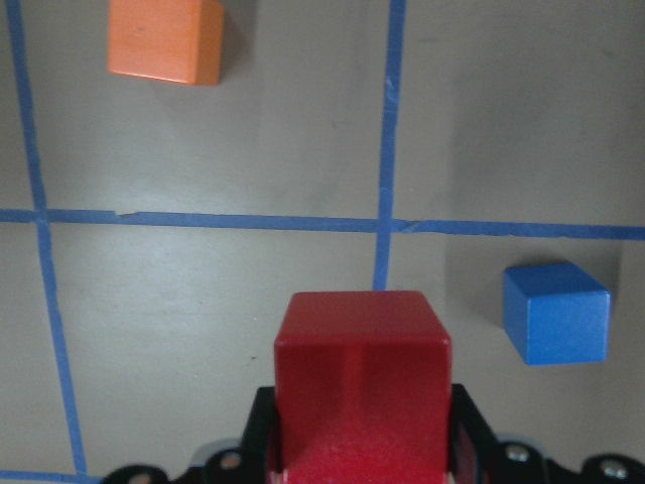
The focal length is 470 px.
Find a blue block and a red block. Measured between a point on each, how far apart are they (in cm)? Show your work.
Blue block: at (556, 307), depth ~ 28.3 cm
Red block: at (364, 357), depth ~ 12.7 cm
Difference across the image ~ 12.9 cm
Depth difference = 28.3 - 12.7 = 15.6 cm
Distance = sqrt(difference across the image**2 + depth difference**2) = sqrt(12.9**2 + 15.6**2) = 20.2 cm
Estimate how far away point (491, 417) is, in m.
0.366
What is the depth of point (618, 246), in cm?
32.0
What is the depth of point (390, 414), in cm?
13.0
